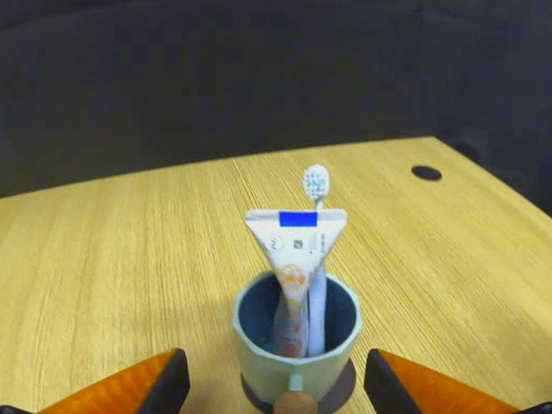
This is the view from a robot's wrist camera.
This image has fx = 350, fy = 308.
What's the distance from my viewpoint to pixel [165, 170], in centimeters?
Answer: 49.1 centimeters
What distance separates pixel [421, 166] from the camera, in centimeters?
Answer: 51.8 centimeters
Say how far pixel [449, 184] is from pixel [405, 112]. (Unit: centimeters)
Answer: 16.8 centimeters
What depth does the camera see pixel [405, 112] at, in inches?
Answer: 21.4 inches
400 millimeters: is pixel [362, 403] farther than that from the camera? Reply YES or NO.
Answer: NO
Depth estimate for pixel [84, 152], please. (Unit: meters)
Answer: 0.440 meters
